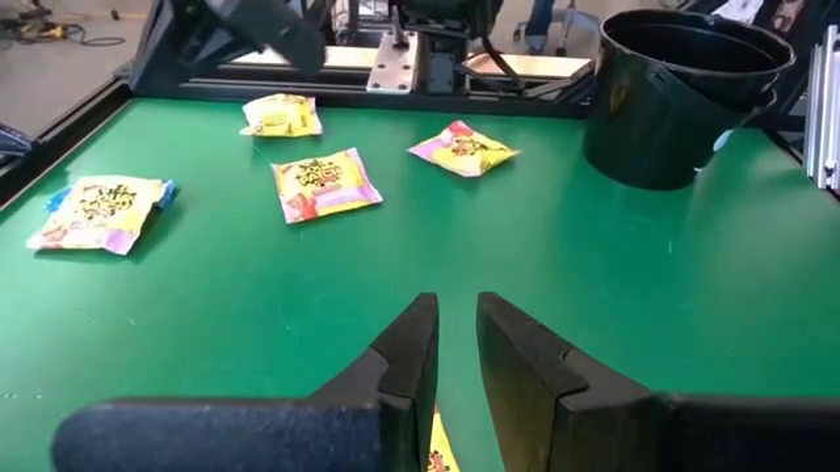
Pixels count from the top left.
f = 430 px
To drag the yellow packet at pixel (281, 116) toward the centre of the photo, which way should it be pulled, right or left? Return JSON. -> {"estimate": "right"}
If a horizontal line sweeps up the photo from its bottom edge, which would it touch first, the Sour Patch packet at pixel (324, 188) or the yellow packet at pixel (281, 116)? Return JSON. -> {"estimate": "the Sour Patch packet"}
